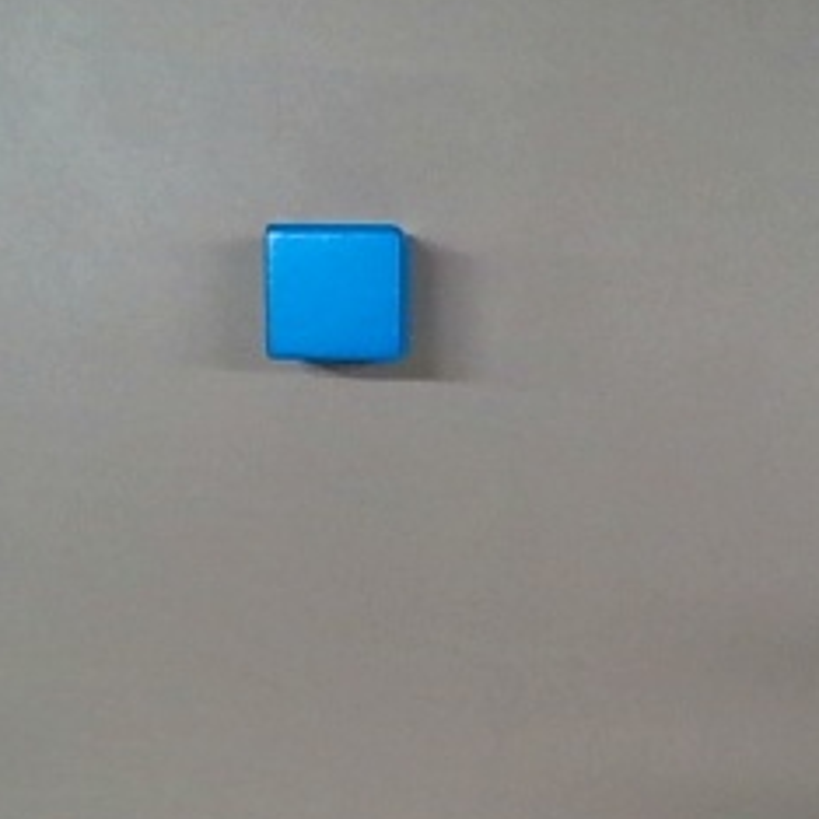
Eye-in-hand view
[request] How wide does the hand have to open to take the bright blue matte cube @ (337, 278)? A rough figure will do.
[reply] 0.05 m
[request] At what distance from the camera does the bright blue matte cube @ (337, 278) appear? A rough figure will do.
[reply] 0.50 m
